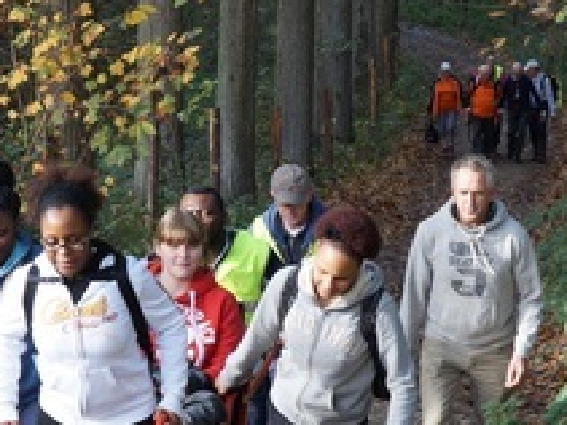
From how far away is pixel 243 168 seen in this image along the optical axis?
23079mm

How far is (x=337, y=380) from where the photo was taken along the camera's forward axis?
25.7 feet

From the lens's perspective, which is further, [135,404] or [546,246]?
[546,246]

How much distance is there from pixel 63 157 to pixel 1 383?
7.40 metres

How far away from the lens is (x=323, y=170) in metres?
29.1

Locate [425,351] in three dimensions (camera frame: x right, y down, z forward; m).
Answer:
(0.76, 0.74, 10.05)

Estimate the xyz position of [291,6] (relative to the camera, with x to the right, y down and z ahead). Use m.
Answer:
(0.10, -2.71, 25.05)

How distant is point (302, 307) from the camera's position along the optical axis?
793 centimetres

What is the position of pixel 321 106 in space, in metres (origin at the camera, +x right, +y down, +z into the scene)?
(0.65, -1.84, 32.94)

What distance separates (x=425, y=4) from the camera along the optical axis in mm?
68156

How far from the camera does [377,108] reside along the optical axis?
37529 millimetres

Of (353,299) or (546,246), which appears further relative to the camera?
(546,246)

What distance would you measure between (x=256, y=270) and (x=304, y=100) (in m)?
16.2

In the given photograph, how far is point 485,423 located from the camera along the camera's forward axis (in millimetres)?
9986

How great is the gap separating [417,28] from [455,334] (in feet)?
183

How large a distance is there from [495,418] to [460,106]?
26331 millimetres

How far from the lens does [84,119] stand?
1456cm

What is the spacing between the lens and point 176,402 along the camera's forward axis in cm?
716

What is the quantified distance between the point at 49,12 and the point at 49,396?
302 inches

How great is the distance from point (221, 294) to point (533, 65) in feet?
75.3
